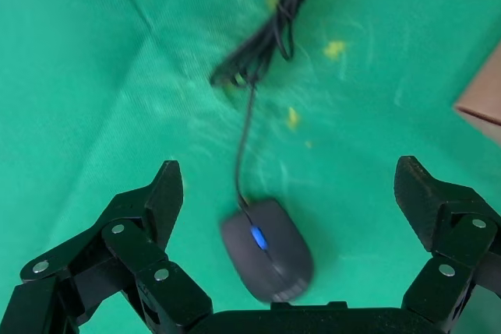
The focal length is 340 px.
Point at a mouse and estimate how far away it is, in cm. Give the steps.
Position in the image: (267, 247)
Edge pixels: (237, 271), (301, 234)
Span in the image = sqrt((301 - 237)^2 + (271 - 234)^2) = 74 px
True span: about 6.0 cm
Depth = focal length * true span / span in the image = 340 * 6.0 / 74 = 27.6 cm
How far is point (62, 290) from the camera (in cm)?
8.4
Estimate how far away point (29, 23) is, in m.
0.187
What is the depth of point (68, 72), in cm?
20.2
